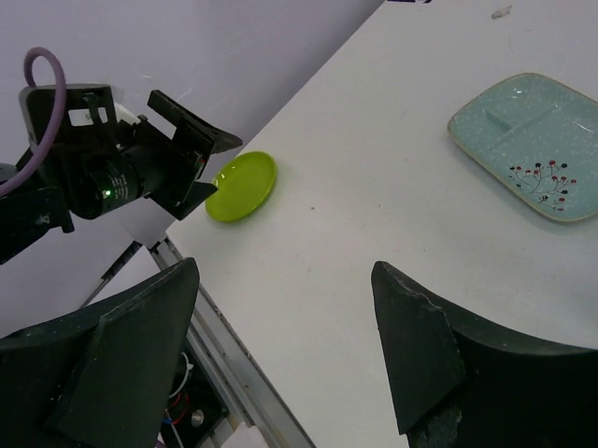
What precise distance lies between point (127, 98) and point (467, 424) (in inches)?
26.44

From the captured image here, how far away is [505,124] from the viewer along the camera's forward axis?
1.507 feet

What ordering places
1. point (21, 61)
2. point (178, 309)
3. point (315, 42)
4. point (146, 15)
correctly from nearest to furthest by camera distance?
point (178, 309) → point (21, 61) → point (146, 15) → point (315, 42)

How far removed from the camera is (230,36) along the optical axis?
0.655m

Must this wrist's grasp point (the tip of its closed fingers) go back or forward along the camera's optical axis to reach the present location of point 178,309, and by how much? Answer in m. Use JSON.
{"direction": "back", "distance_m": 0.022}

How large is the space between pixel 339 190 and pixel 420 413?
475 mm

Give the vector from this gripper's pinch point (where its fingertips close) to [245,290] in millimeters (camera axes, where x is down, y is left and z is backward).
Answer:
(74, 74, -392)

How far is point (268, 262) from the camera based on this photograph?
21.61 inches

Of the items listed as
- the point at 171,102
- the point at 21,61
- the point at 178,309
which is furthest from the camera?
the point at 21,61

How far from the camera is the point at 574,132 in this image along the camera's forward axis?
0.412 meters

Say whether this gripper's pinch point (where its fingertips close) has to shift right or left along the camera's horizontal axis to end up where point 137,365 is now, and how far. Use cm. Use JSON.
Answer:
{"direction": "left", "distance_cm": 3.6}

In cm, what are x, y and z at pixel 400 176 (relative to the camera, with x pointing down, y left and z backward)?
(-7.4, -14.1, -51.2)

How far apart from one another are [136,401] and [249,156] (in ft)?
2.027

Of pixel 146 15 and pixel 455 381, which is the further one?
pixel 146 15

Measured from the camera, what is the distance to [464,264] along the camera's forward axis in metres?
0.408

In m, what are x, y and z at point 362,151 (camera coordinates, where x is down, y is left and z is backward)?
(-0.122, -0.098, -0.572)

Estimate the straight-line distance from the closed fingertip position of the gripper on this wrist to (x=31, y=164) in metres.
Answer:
0.264

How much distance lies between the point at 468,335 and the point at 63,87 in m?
0.355

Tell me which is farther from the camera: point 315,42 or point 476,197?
point 315,42

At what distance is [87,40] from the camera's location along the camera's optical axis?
0.536 metres

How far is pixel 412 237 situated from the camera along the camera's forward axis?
0.456 m

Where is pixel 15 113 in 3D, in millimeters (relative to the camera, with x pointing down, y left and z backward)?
(-168, 411, -523)

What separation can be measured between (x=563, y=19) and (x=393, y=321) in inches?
24.38

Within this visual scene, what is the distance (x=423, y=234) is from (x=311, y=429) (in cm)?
26.0

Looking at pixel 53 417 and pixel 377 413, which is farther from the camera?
pixel 377 413

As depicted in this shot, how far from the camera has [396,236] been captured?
1.532 feet

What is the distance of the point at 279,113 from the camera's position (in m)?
0.734
